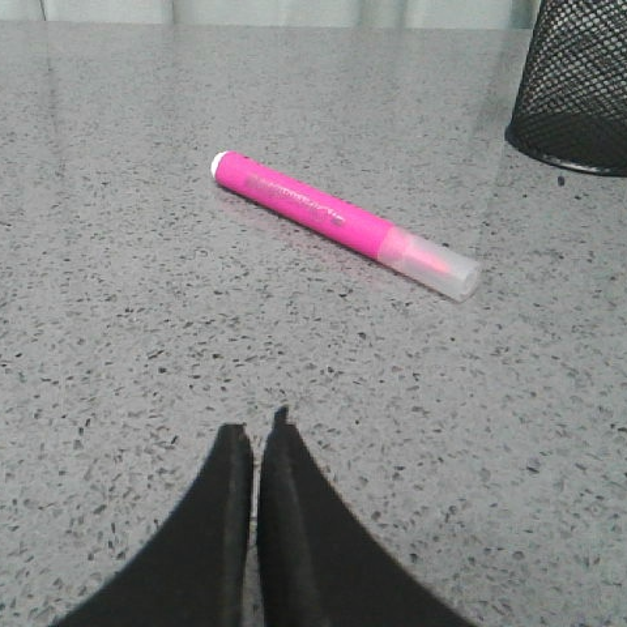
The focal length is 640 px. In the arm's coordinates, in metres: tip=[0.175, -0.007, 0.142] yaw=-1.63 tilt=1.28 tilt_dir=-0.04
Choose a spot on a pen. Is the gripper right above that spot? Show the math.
Pen: at (342, 222)
Spot straight below the gripper: (260, 590)
Gap right in the image ≈ 0.033 m
Gap up in the image ≈ 0.145 m
Image right, in the arm's axes = (cos(yaw), sin(yaw)) = (cos(-1.63), sin(-1.63)) = (-0.059, -0.998)
Image up, in the arm's axes = (-sin(yaw), cos(yaw)) = (0.998, -0.059)
Move = gap right · image right + gap up · image up = 0.033 · (-0.059, -0.998) + 0.145 · (0.998, -0.059) = (0.143, -0.041) m
New position = tip + move = (0.175, -0.007) + (0.143, -0.041) = (0.318, -0.048) m
Length of the move = √(0.143² + (-0.041)²) = 0.149 m
Lined up (within 0.02 m)? 0.149 ≥ 0.02, so no
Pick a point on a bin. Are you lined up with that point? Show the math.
Bin: at (600, 85)
Spot straight below the gripper: (260, 590)
Gap right in the image ≈ 0.172 m
Gap up in the image ≈ 0.250 m
Image right, in the arm's axes = (cos(yaw), sin(yaw)) = (cos(-1.63), sin(-1.63)) = (-0.059, -0.998)
Image up, in the arm's axes = (-sin(yaw), cos(yaw)) = (0.998, -0.059)
Move = gap right · image right + gap up · image up = 0.172 · (-0.059, -0.998) + 0.250 · (0.998, -0.059) = (0.239, -0.186) m
New position = tip + move = (0.175, -0.007) + (0.239, -0.186) = (0.414, -0.193) m
Length of the move = √(0.239² + (-0.186)²) = 0.303 m
Lined up (within 0.02 m)? 0.303 ≥ 0.02, so no
